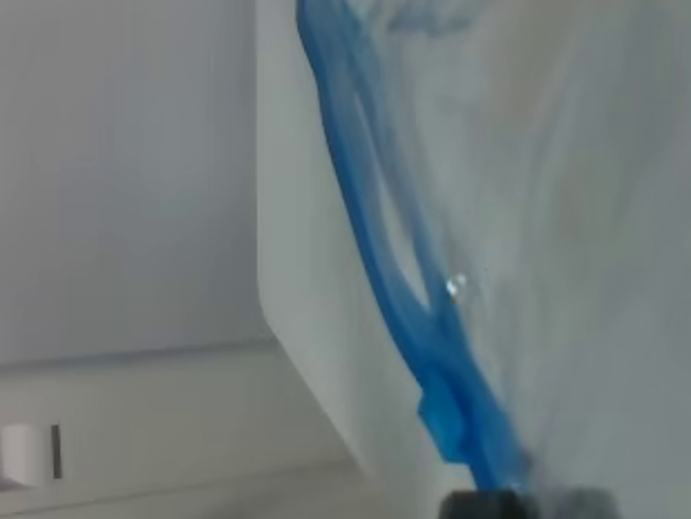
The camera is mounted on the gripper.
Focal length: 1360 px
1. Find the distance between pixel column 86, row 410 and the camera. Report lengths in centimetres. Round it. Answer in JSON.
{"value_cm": 144}
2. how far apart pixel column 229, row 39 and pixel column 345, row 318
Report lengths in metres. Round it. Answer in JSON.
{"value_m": 0.25}
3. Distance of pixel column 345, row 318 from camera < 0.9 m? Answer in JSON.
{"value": true}
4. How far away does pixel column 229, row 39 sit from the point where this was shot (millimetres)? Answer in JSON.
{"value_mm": 866}
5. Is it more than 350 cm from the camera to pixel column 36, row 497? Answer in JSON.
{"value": false}
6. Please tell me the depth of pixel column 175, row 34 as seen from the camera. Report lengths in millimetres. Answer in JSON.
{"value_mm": 858}
